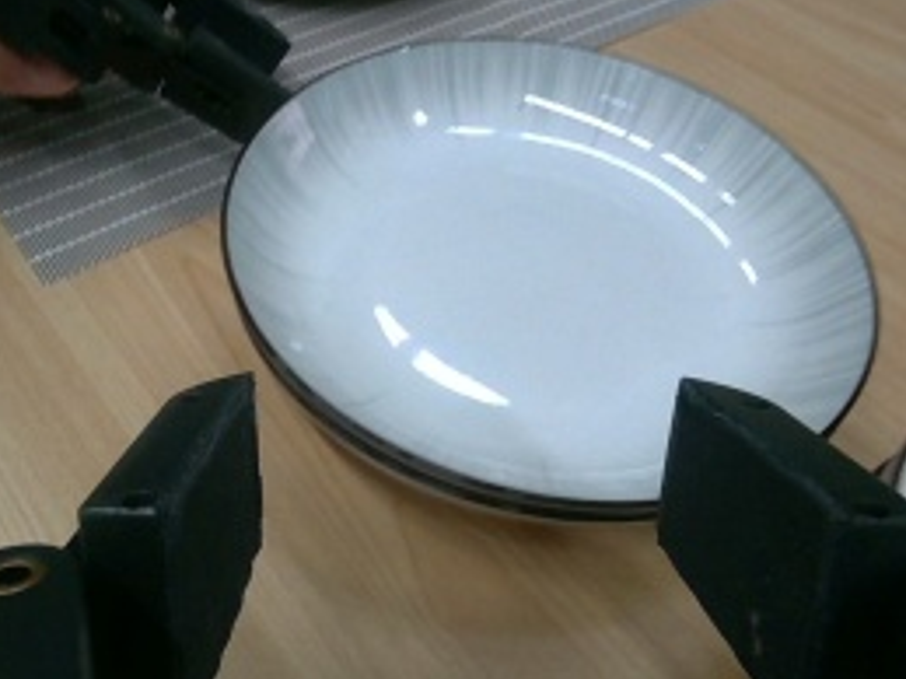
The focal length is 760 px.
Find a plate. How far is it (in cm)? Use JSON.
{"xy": [529, 236], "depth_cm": 24.9}
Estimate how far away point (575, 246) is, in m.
0.248
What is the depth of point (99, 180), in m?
0.266
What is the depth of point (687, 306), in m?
0.234
